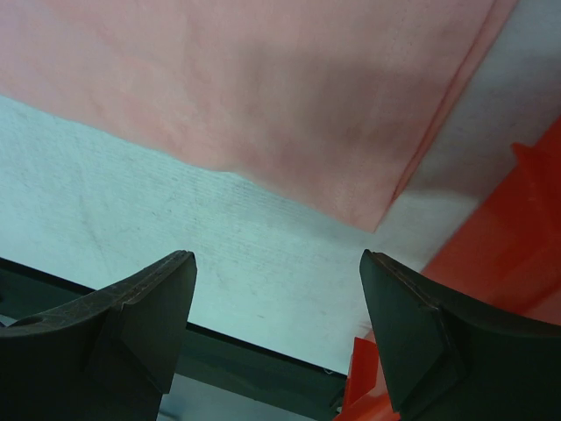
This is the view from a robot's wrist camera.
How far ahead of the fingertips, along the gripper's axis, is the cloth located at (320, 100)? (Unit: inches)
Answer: 2
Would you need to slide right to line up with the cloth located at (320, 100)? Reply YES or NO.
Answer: YES
